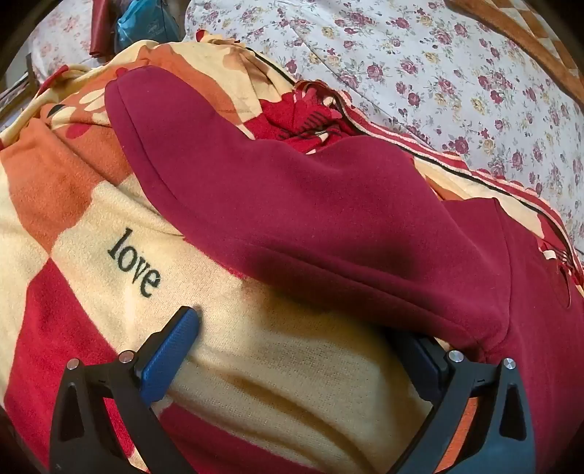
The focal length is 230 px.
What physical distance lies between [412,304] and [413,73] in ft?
1.105

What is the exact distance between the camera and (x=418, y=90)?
22.8 centimetres

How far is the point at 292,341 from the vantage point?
9.3cm

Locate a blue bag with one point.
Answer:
[145,22]

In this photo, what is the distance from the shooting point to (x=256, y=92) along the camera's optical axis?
0.239 m

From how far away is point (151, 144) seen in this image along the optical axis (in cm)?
14.3

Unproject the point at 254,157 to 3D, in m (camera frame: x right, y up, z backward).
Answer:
(-0.028, 0.066, -0.160)

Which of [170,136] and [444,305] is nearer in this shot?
[444,305]

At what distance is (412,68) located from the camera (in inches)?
8.69

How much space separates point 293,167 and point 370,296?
9.6cm

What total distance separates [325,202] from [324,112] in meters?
0.186

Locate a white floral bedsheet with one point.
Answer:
(438, 73)

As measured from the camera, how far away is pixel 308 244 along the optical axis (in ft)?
0.355

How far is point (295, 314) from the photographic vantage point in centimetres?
10.3

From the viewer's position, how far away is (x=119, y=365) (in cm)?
5.6

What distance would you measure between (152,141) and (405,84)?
0.326 meters

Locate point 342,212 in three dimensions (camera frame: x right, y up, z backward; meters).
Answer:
(0.027, 0.017, -0.117)

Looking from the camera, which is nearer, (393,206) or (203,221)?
(393,206)

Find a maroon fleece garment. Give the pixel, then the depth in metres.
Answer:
(310,204), 0.124 metres

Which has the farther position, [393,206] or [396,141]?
[396,141]
